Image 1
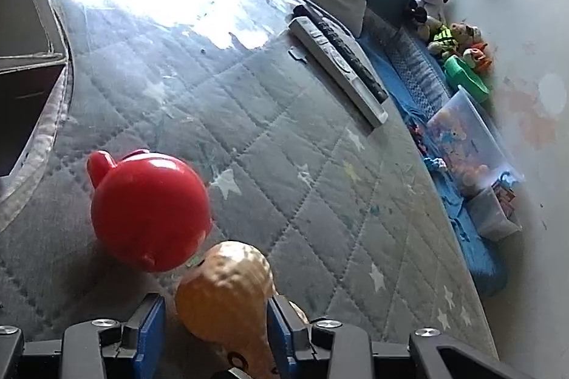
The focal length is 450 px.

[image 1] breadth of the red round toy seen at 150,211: 4.9cm
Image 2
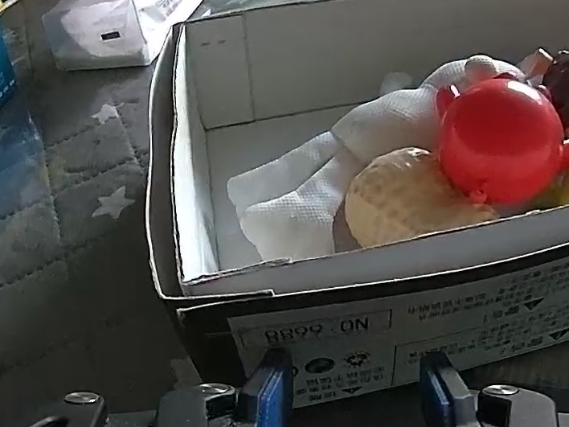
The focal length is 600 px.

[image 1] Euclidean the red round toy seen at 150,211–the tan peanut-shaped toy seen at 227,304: 4.8cm
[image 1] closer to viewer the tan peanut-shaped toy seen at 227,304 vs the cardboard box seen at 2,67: the cardboard box
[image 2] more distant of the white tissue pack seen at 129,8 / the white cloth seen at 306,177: the white tissue pack
